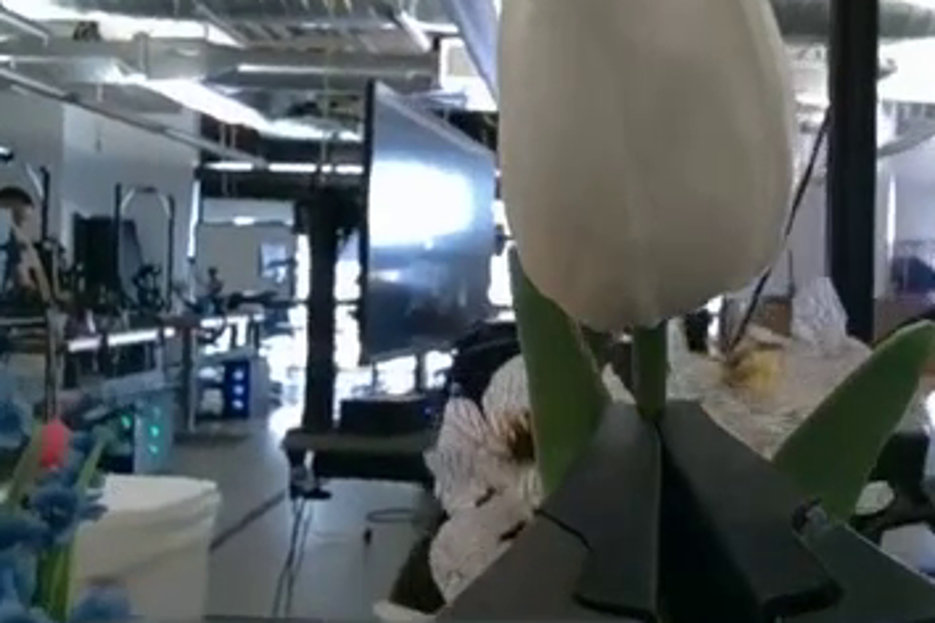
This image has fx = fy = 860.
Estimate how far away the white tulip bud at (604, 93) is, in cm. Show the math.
Real size ~ 3.5 cm
Endpoints: (500, 93), (791, 93)
Size in the image = 791 - 500 = 291 px
Distance from the camera = focal length * real size / size in the image = 860 * 3.5 / 291 = 10.3 cm
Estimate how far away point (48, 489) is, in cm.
47.5
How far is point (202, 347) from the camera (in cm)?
516.5
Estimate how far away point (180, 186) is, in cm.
531.8
